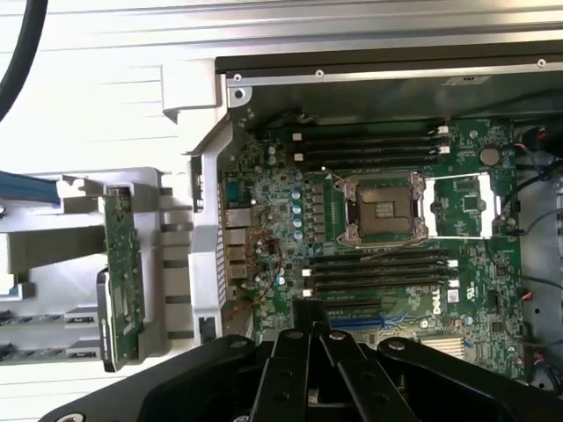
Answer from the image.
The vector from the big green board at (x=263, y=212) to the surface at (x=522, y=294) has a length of 28.9 cm.
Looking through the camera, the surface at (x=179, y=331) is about 37.8 cm away.
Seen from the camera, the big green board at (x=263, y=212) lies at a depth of 36.3 cm.
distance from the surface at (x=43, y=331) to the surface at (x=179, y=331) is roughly 14.3 cm
